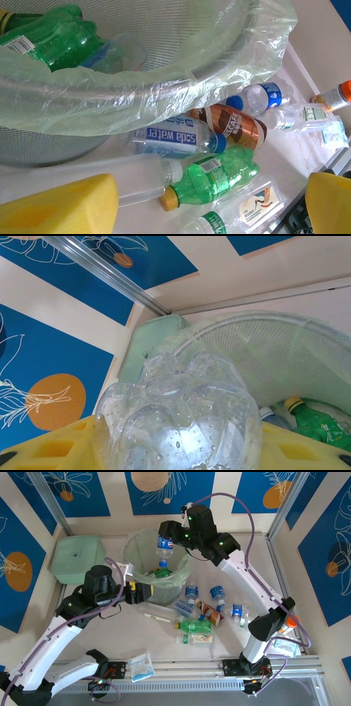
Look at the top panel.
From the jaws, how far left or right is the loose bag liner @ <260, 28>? Best guess: 3.4 centimetres to the right.
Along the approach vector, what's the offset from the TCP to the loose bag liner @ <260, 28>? Roughly 10.9 centimetres.
